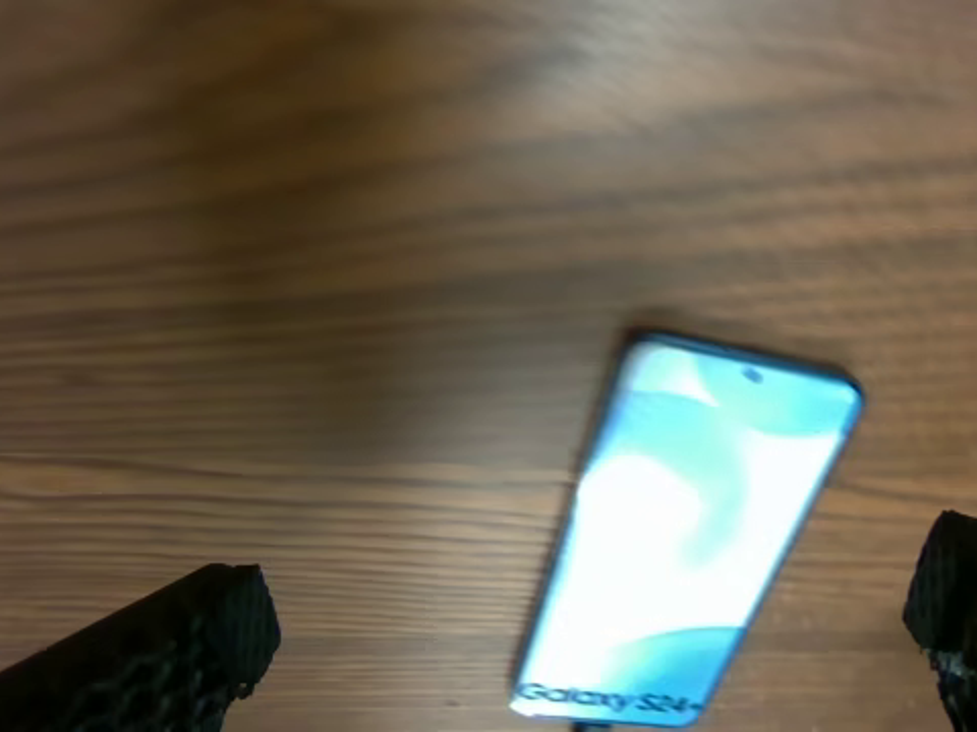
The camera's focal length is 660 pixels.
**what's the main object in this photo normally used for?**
it's normally used for making calls, sending messages and running apps.

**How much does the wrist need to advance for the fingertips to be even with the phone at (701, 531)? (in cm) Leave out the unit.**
10

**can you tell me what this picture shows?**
a phone with a bright blue and white screen reading "galaxy s24+" lies on a brown wood-grain surface, with two black gripper fingers at the bottom corners.

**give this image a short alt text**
smartphone on a brown wooden surface between gripper fingers

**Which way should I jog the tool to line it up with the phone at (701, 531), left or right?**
right

